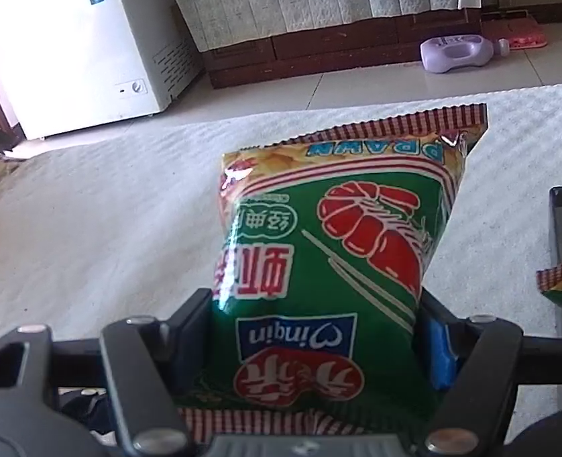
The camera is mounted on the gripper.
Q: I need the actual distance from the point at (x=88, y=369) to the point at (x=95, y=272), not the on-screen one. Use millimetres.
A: 344 millimetres
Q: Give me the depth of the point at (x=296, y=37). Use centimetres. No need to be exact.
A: 190 centimetres
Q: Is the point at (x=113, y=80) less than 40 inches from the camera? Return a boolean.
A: False
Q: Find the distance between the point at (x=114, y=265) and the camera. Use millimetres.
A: 407 millimetres
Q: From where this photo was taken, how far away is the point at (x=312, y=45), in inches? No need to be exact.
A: 75 inches
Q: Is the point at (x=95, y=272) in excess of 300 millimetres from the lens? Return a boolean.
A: True
